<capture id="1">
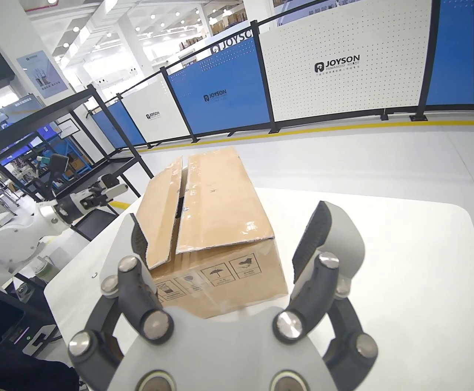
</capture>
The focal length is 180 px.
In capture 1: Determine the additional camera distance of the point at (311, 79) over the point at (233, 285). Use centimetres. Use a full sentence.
The distance from the camera to the point at (311, 79) exceeds that to the point at (233, 285) by 163.5 centimeters.
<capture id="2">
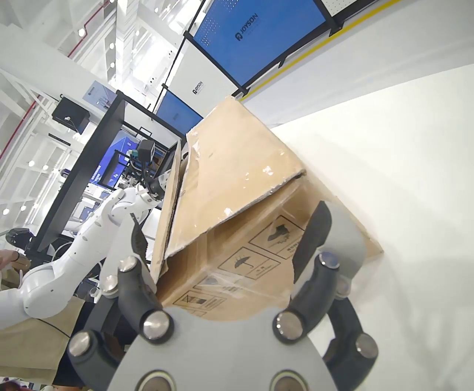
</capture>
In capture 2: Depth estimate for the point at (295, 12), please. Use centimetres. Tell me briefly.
The camera depth at the point at (295, 12) is 168.0 centimeters.
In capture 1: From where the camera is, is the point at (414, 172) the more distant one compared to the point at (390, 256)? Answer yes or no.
yes
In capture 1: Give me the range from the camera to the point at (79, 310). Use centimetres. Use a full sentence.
The point at (79, 310) appears at a camera distance of 43.7 centimeters.
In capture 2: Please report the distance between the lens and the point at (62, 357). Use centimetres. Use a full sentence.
From the lens, the point at (62, 357) is about 59.2 centimeters away.
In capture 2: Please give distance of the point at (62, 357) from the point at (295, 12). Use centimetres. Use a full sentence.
The 3D distance between the point at (62, 357) and the point at (295, 12) comes to 299.5 centimeters.
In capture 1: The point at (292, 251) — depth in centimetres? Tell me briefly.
The point at (292, 251) sits 36.7 centimeters from the camera.
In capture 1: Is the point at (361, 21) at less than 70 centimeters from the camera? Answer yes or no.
no
